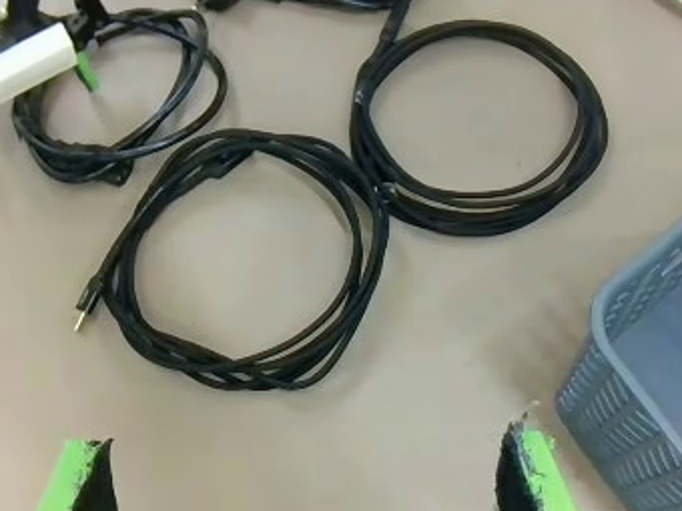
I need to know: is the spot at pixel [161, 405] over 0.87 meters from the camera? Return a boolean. False
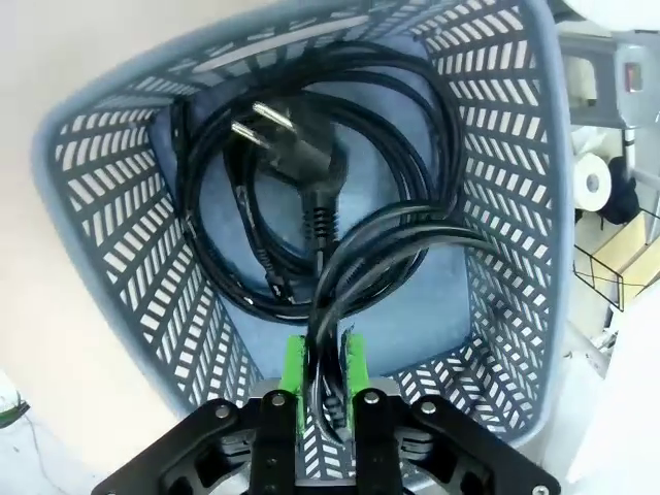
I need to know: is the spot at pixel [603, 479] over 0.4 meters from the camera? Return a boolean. True
